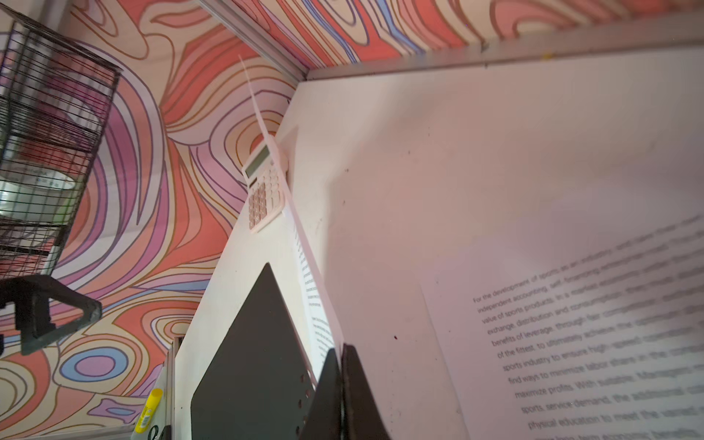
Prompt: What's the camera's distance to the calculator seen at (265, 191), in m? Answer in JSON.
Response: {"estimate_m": 0.457}

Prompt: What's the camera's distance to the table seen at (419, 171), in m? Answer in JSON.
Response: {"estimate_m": 0.239}

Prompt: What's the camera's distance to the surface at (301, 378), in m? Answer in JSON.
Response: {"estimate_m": 0.271}

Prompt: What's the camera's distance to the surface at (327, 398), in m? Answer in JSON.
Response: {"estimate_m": 0.067}

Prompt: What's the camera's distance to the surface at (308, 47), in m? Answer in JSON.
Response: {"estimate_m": 0.484}

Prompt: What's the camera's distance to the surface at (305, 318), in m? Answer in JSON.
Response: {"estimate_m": 0.297}

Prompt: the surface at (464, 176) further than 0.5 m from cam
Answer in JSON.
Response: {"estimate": false}

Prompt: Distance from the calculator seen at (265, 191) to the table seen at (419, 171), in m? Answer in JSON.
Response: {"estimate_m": 0.305}

